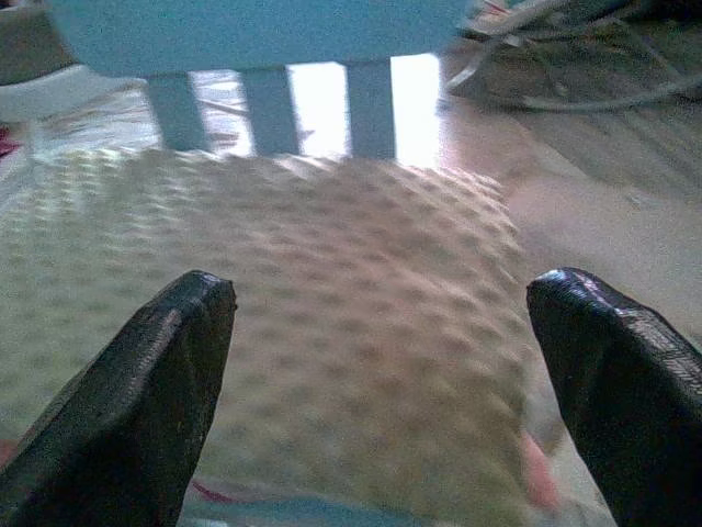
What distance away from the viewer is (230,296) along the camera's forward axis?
101mm

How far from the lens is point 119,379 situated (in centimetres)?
6.3

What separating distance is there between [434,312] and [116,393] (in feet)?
0.588

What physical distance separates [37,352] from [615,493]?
0.260m

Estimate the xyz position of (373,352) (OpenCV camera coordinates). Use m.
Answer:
(0.010, 0.045, 0.212)

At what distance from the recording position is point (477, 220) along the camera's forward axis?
0.904ft

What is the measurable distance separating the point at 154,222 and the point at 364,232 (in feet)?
0.479

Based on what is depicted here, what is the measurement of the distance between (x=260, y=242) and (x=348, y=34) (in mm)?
177

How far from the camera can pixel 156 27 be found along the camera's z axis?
35.0 cm

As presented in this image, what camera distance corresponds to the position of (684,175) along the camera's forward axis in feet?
2.871

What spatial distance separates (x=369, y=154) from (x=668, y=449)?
342 mm

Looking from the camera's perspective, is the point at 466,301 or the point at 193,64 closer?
the point at 466,301

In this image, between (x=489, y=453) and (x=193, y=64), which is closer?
(x=489, y=453)

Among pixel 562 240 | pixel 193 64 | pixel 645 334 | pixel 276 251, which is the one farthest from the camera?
pixel 562 240

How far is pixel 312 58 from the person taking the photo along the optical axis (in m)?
0.348

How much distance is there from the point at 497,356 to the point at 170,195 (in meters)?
0.253

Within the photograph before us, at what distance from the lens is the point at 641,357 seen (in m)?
0.067

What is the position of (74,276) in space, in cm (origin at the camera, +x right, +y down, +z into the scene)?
(-17.0, 1.1, 27.0)

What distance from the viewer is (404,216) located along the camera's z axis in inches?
11.04

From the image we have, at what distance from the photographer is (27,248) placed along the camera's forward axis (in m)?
0.296

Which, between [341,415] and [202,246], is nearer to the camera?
[341,415]

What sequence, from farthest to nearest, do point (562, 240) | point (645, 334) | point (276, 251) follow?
point (562, 240) → point (276, 251) → point (645, 334)

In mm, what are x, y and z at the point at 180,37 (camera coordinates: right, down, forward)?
(-137, -175, 352)
